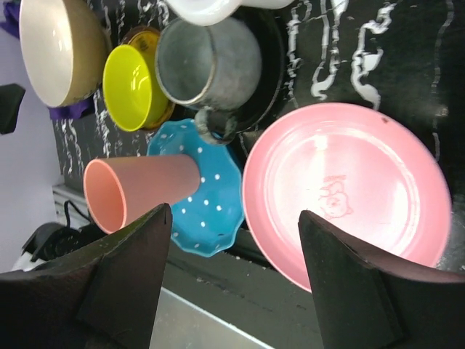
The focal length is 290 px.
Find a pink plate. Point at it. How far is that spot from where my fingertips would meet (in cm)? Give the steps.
Where the fingertips would meet: at (232, 214), depth ≈ 14.9 cm
Pink plate: at (341, 161), depth ≈ 28.0 cm
Forward = object depth - fingertip depth = 28.0 - 14.9 = 13.1 cm
Right of the fingertips ≈ 10.7 cm
Down from the fingertips ≈ -3.5 cm
Straight-line distance = √(forward² + right² + down²) = √(13.1² + 10.7² + (-3.5)²) = 17.3 cm
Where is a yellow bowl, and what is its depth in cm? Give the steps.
Location: (136, 102)
Opposite edges: (117, 47), (145, 127)
Size in the image = √((145 - 117)² + (127 - 47)²) = 85 px
Real size ≈ 11.5 cm
Depth = focal length × real size / size in the image = 290 × 11.5 / 85 = 39.2 cm
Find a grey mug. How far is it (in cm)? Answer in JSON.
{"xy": [204, 68], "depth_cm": 33.5}
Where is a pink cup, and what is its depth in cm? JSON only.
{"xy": [123, 187], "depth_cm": 29.3}
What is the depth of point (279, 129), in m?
0.29
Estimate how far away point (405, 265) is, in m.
0.07
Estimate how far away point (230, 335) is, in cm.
44.0
